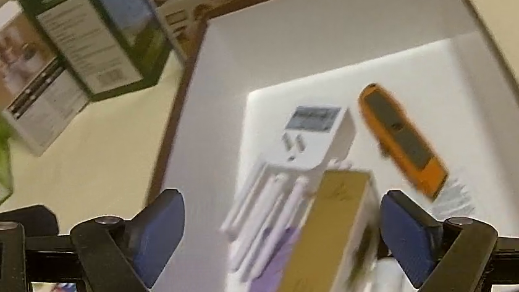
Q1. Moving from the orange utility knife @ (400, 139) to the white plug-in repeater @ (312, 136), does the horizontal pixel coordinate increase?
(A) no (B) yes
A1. A

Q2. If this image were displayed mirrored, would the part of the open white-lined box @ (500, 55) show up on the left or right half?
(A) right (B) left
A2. B

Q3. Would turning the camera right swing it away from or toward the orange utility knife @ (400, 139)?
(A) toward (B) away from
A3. A

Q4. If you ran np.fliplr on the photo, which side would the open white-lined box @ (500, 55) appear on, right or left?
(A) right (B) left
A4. B

